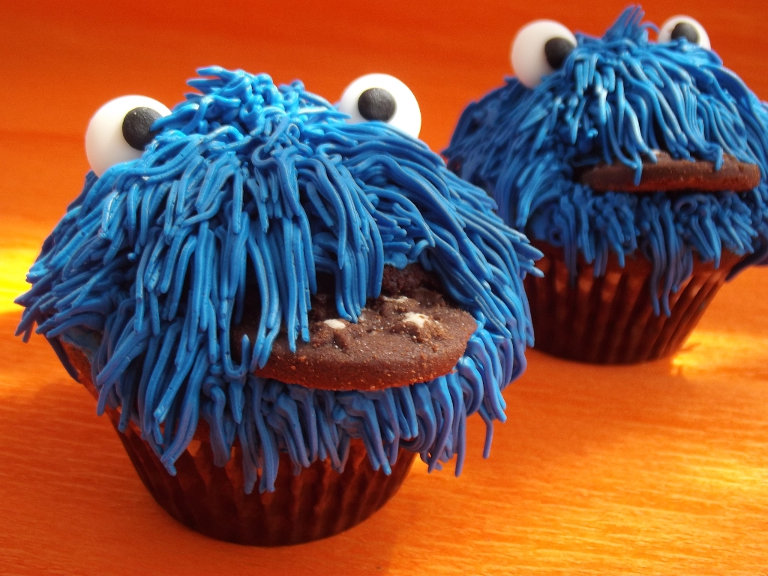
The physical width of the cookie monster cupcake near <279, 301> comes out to 85 millimetres.
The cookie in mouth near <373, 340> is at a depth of 249 millimetres.
